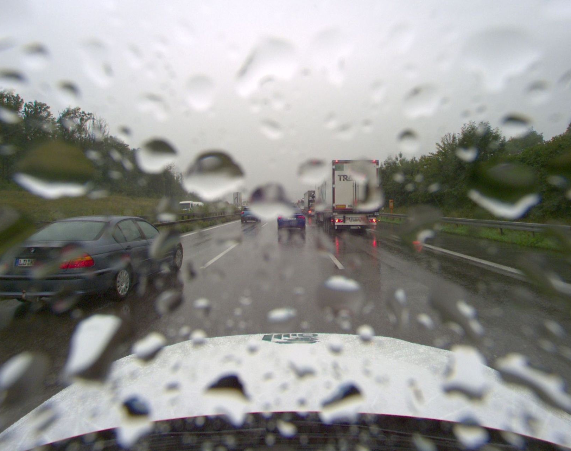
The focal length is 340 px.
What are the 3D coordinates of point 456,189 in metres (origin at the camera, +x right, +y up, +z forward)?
(13.04, 2.78, 25.86)

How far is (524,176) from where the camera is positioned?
18679 mm

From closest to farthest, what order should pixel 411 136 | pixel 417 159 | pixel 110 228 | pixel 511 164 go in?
pixel 110 228
pixel 411 136
pixel 511 164
pixel 417 159

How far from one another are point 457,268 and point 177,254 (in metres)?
6.68

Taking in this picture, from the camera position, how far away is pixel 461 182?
25574 millimetres

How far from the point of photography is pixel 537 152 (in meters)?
18.5

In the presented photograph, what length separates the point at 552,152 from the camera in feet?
55.7

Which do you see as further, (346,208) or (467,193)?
(467,193)

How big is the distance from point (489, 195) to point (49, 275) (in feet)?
77.1

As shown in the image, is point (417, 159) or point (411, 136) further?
point (417, 159)

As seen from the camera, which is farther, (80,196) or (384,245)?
(80,196)

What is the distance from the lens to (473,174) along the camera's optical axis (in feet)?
77.1

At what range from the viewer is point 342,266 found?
8466 millimetres

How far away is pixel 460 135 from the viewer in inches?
1001

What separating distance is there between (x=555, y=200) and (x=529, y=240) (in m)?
4.97

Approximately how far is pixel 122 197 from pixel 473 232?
260 ft

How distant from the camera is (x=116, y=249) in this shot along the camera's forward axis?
5658mm

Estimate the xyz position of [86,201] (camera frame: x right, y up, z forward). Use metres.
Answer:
(-35.94, 4.46, 61.50)

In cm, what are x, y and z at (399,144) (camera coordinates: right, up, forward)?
(616, 438, 1819)

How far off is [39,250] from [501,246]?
52.6ft

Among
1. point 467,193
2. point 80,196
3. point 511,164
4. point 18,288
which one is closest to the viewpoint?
point 18,288

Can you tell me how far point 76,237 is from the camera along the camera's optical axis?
4.72 m

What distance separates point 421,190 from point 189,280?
30.2 metres
